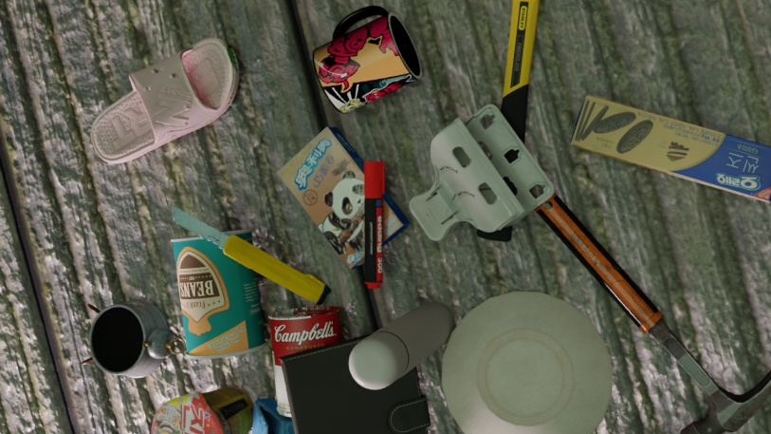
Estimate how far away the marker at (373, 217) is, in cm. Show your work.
Edge pixels: (374, 161), (373, 289)
True size parallel to the image plane: about 14.6 cm
Size in the image = sqrt((374 - 373)^2 + (289 - 161)^2) = 128 px
Focal length: about 870 px
Depth = focal length * true size / size in the image = 870 * 14.6 / 128 = 99.2 cm
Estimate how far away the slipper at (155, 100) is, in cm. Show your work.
Edge pixels: (89, 137), (237, 66)
True size parallel to the image plane: about 20.7 cm
Size in the image = sqrt((237 - 89)^2 + (137 - 66)^2) = 164 px
Depth = focal length * true size / size in the image = 870 * 20.7 / 164 = 109.8 cm
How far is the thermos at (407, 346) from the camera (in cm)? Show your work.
Edge pixels: (352, 378), (452, 311)
True size parallel to the image plane: about 12.7 cm
Size in the image = sqrt((452 - 352)^2 + (378 - 311)^2) = 120 px
Depth = focal length * true size / size in the image = 870 * 12.7 / 120 = 92.1 cm
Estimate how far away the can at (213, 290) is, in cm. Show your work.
Edge pixels: (200, 237), (214, 358)
True size parallel to the image plane: about 14.8 cm
Size in the image = sqrt((214 - 200)^2 + (358 - 237)^2) = 122 px
Depth = focal length * true size / size in the image = 870 * 14.8 / 122 = 105.5 cm
